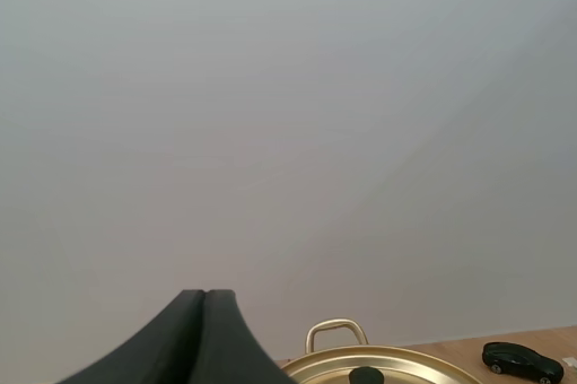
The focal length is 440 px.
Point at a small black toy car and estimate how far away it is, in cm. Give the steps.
Location: (513, 358)
Opposite edges: (519, 376), (526, 348)
Size in the image = sqrt((526 - 519)^2 + (376 - 348)^2) = 29 px
Actual size ≈ 2.7 cm
Distance from the camera = focal length * actual size / size in the image = 440 * 2.7 / 29 = 41.0 cm
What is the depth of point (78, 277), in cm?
49.1
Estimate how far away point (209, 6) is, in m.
0.433
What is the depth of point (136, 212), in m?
0.476
